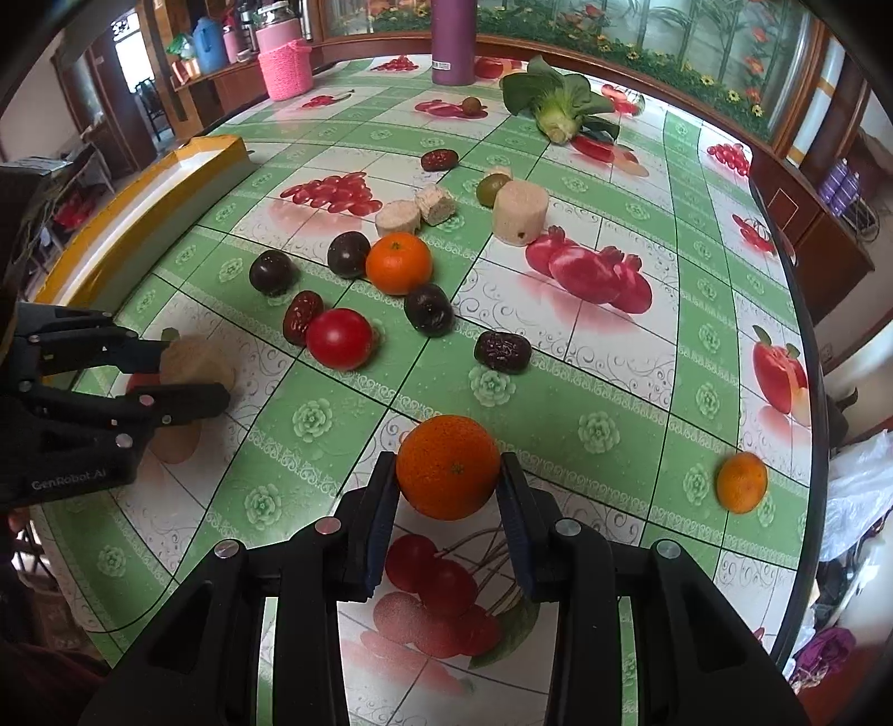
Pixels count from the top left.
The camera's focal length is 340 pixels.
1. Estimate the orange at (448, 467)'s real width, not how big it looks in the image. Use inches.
1.3 in
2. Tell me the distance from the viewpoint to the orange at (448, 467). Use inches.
3.7 in
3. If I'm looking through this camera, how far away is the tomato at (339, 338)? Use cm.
14.5 cm
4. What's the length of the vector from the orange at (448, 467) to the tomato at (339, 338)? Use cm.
8.0 cm
